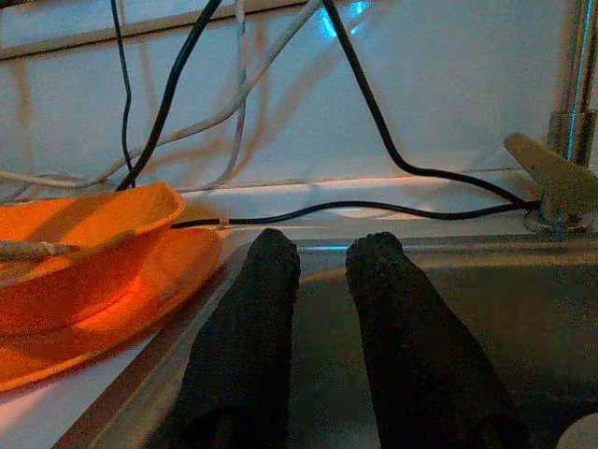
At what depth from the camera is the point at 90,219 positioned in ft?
1.047

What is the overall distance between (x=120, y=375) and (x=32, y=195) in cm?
35.6

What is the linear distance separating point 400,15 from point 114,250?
27.4 cm

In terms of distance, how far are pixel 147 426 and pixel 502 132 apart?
32.5 centimetres

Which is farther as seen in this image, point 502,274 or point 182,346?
point 502,274

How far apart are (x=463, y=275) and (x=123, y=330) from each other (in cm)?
22.6

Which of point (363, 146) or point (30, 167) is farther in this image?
point (30, 167)

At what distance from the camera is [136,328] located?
0.210 meters

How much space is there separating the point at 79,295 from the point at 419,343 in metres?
0.214

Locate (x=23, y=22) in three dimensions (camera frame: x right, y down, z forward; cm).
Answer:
(-26.5, -18.9, 35.8)

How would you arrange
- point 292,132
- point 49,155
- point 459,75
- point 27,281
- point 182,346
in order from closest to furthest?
point 27,281 → point 182,346 → point 459,75 → point 292,132 → point 49,155

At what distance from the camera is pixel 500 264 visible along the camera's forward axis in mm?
257

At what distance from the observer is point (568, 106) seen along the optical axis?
0.256 meters

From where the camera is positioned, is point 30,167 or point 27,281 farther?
point 30,167

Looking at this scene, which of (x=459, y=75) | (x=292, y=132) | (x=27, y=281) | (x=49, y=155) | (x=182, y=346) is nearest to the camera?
(x=27, y=281)

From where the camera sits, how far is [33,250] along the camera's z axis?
17.5 cm

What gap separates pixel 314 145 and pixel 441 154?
116mm

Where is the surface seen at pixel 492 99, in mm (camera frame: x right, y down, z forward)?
(160, -98, 303)

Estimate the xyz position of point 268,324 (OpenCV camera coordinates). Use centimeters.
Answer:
(-0.5, 1.9, 6.7)

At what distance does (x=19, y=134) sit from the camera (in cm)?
42.0

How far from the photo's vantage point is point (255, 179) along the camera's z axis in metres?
0.383

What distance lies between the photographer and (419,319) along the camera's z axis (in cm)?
6.6

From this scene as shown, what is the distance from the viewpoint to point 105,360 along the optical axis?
0.674ft
